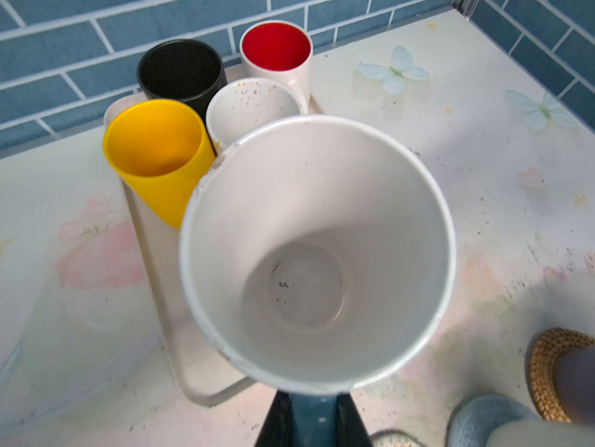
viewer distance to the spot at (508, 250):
0.293m
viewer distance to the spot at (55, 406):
0.227m
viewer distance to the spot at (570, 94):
0.430m
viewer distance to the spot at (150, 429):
0.217m
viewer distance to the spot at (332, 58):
0.434m
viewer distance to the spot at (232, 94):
0.263m
